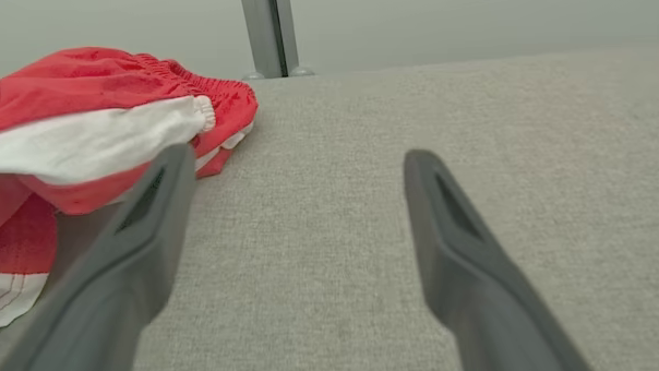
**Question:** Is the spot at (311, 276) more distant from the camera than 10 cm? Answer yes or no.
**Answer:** yes

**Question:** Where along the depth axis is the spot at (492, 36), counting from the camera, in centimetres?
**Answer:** 69.6 cm

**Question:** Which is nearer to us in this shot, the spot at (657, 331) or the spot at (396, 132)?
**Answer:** the spot at (657, 331)

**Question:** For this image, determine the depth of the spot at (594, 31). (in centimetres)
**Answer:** 68.5 cm

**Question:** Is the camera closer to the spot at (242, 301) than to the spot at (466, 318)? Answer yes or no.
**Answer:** no

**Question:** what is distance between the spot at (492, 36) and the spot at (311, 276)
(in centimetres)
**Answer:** 55.4 cm

